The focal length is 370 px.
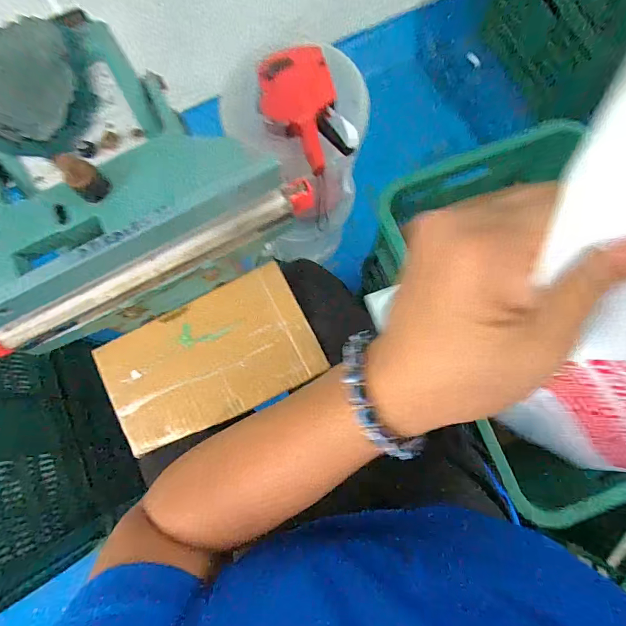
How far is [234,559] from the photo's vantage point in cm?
22.6

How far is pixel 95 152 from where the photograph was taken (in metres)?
0.419

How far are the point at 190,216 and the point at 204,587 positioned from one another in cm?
32.4

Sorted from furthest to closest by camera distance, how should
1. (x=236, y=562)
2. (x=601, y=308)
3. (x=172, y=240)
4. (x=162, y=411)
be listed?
(x=162, y=411) → (x=172, y=240) → (x=236, y=562) → (x=601, y=308)

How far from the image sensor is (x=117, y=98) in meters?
0.420

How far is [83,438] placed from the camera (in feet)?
2.598

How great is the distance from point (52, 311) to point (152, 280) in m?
0.108

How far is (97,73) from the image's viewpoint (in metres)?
0.408

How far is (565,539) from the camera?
584 millimetres

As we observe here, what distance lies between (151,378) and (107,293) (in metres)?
0.139

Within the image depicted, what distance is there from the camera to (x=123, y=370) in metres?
0.504

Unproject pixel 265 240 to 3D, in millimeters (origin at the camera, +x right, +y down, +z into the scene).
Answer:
(-61, -94, 486)

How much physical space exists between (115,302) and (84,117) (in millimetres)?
206

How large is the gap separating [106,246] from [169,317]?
16.4 centimetres

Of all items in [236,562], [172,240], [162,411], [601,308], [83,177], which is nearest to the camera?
[601,308]

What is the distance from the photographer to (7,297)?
35.8 cm

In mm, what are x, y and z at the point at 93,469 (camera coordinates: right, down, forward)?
(-455, 324, 778)

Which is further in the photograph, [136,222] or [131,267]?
[131,267]

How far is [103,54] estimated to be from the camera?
409mm

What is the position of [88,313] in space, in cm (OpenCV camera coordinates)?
(-26.4, 0.1, 44.1)

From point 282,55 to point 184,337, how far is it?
485 millimetres

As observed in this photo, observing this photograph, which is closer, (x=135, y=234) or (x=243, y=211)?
(x=135, y=234)

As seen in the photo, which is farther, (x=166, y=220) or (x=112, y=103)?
(x=112, y=103)
